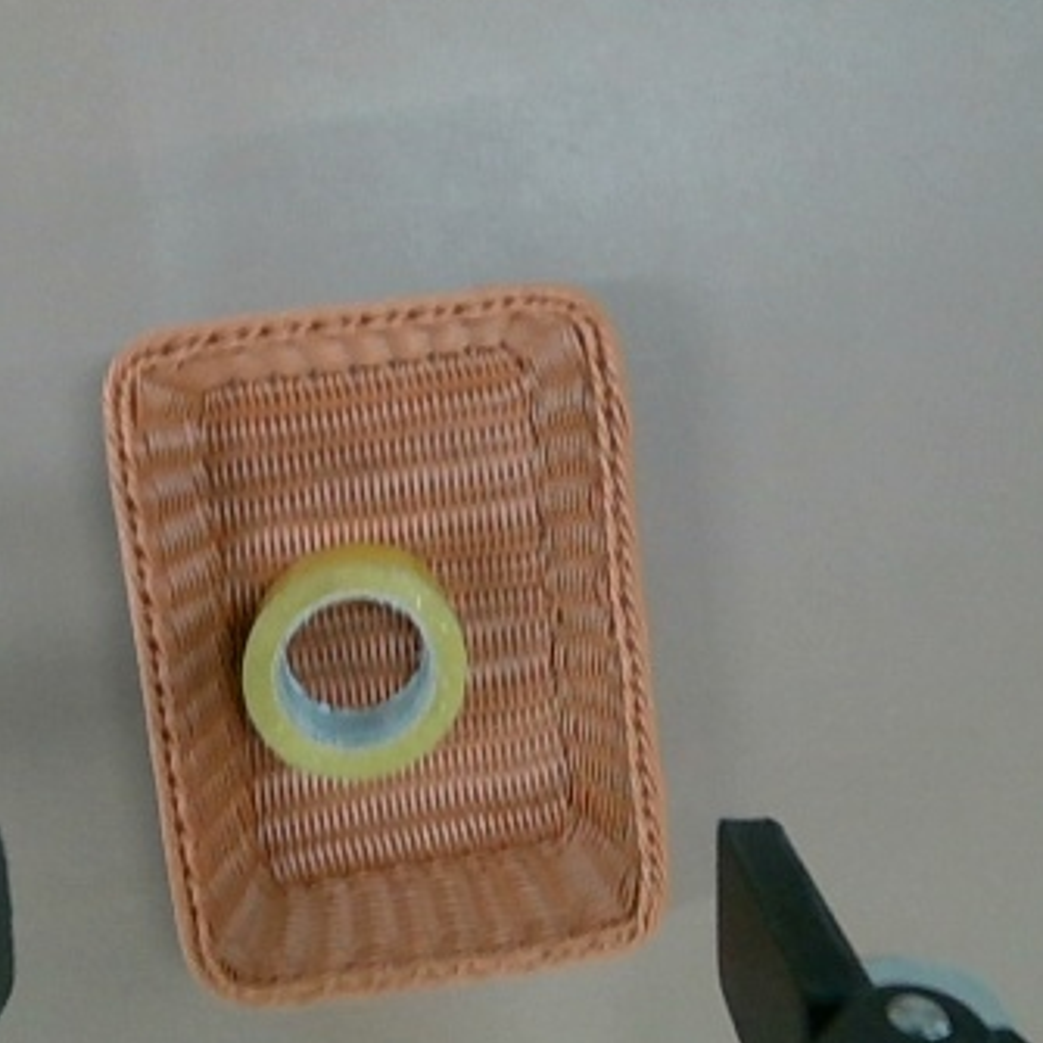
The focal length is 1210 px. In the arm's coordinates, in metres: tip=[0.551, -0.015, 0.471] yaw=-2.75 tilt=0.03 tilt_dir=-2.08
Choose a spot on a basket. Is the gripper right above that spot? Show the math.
Basket: pixel (172, 683)
Spot straight below the gripper: (394, 436)
Gap right in the image ≈ -0.110 m
Gap up in the image ≈ -0.114 m
Image right, in the arm's axes = (cos(yaw), sin(yaw)) = (cos(-2.75), sin(-2.75)) = (-0.924, -0.382)
Image up, in the arm's axes = (-sin(yaw), cos(yaw)) = (0.382, -0.924)
Move = gap right × image right + gap up × image up = -0.110 × (-0.924, -0.382) + (-0.114) × (0.382, -0.924) = (0.058, 0.147) m
New position = tip + move = (0.551, -0.015) + (0.058, 0.147) = (0.609, 0.132) m
Length of the move = √(0.058² + 0.147²) = 0.158 m
Lined up (within 0.02 m)? 0.158 ≥ 0.02, so no
